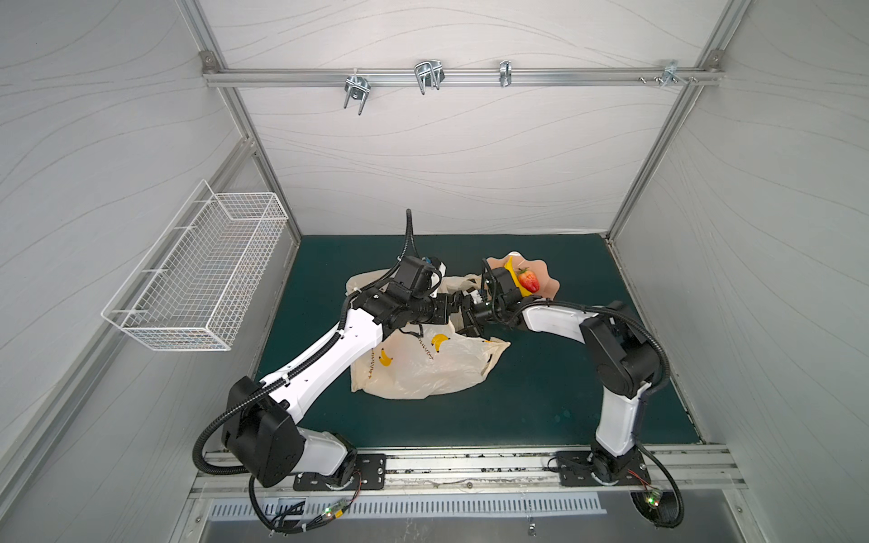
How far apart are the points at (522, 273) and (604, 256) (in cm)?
36.8
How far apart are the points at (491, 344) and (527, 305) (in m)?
0.17
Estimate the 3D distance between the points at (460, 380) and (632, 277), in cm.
76.8
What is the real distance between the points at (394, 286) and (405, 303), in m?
0.04
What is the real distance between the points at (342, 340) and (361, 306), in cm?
7.3
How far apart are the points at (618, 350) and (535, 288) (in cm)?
53.7
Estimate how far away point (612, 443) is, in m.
0.64
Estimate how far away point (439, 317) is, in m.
0.70
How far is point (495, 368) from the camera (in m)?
0.85
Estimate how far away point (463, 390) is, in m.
0.84
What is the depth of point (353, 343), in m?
0.50
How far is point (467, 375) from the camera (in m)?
0.81
